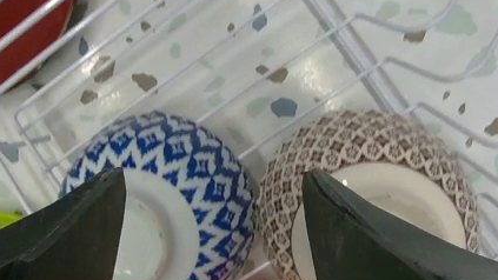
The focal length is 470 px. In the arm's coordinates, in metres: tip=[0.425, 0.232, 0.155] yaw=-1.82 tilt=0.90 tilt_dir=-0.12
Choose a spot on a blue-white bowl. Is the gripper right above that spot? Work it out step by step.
Blue-white bowl: pixel (194, 158)
Spot straight below the gripper: (244, 157)
Gap right in the picture ≈ -0.023 m
Gap up in the picture ≈ 0.001 m
Picture right, in the arm's axes = (cos(yaw), sin(yaw)) = (cos(-1.82), sin(-1.82)) = (-0.247, -0.969)
Picture up, in the arm's axes = (-sin(yaw), cos(yaw)) = (0.969, -0.247)
Move = gap right * picture right + gap up * picture up = -0.023 * (-0.247, -0.969) + 0.001 * (0.969, -0.247) = (0.007, 0.022) m
Target = tip + move = (0.425, 0.232) + (0.007, 0.022) = (0.432, 0.254) m
Distance to move = sqrt(0.007^2 + 0.022^2) = 0.023 m
Lined up (within 0.02 m)? 0.023 >= 0.02, so no
